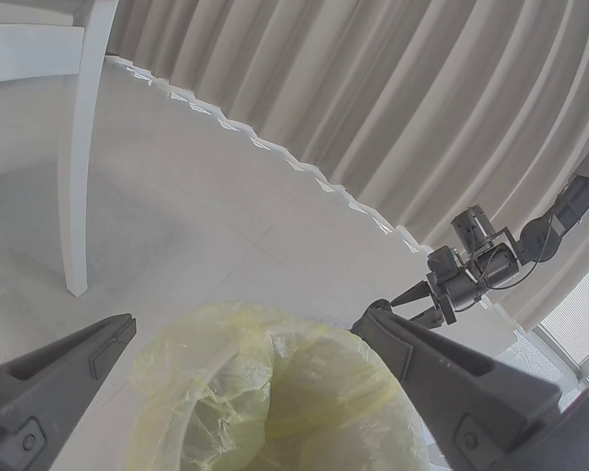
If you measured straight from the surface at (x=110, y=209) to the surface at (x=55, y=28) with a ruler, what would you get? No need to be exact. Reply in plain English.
Just about 48 centimeters.
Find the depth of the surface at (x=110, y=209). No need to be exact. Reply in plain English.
The camera is 48 centimeters from the surface at (x=110, y=209).
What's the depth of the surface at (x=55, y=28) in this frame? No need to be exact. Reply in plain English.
Roughly 9 centimeters from the viewpoint.
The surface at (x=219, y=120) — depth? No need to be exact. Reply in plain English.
That's 127 centimeters.
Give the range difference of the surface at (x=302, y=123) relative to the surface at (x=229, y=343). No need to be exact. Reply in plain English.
The surface at (x=302, y=123) is 103 centimeters farther back.
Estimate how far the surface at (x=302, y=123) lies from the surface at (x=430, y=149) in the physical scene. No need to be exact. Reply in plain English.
Looks like 64 centimeters.
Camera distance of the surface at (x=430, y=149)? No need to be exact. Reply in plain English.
It's about 108 centimeters away.
